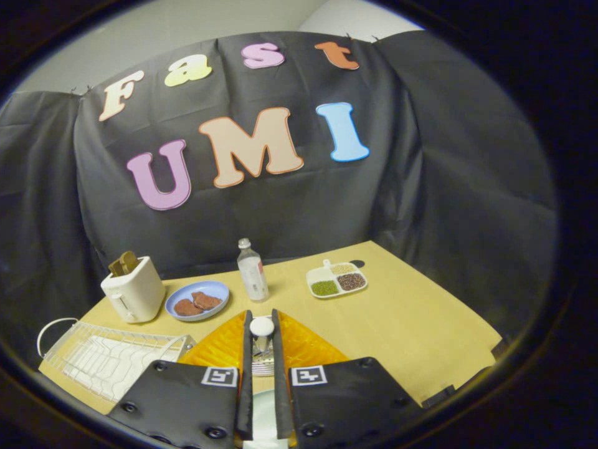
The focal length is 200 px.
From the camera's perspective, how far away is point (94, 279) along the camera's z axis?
2.125ft

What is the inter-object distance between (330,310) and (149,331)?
1.647 feet

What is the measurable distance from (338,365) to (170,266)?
0.963m

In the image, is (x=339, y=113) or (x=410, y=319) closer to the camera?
(x=410, y=319)

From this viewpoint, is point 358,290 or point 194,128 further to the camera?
point 194,128

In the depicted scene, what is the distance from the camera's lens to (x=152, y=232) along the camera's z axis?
74.7 cm

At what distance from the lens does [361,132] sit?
81.1 cm

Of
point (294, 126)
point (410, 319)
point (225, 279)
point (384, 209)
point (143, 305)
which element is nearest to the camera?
point (410, 319)

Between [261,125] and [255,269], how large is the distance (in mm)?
654

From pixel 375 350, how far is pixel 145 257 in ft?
2.434

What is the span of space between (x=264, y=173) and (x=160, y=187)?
456 mm

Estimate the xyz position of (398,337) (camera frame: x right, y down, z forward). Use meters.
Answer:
(0.214, 0.250, 0.315)

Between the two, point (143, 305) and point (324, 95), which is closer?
point (143, 305)

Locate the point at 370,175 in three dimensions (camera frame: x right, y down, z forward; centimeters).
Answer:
(31.4, -23.8, 81.7)

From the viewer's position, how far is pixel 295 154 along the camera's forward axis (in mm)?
783

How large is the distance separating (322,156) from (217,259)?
67.4 centimetres

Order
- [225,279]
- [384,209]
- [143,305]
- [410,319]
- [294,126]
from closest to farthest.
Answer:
[410,319]
[143,305]
[225,279]
[294,126]
[384,209]

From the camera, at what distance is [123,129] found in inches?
24.12

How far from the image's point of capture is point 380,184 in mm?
834

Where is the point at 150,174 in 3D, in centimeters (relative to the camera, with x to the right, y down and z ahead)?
(-63.1, -26.1, 69.2)

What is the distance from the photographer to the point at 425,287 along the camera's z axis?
0.441 m

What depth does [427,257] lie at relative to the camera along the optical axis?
0.900 meters

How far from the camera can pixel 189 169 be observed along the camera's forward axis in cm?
72.4
